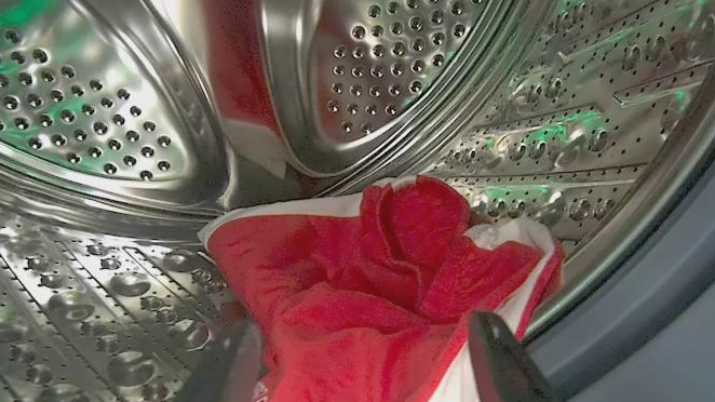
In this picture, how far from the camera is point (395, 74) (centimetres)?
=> 41.2 cm
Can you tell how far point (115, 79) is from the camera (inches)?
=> 14.7 in
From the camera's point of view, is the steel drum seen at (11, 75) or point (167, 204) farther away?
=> point (167, 204)
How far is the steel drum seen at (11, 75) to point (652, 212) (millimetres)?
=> 393 mm
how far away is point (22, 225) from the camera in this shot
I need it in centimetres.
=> 38.0 cm
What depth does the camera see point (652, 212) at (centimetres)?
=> 15.9 cm
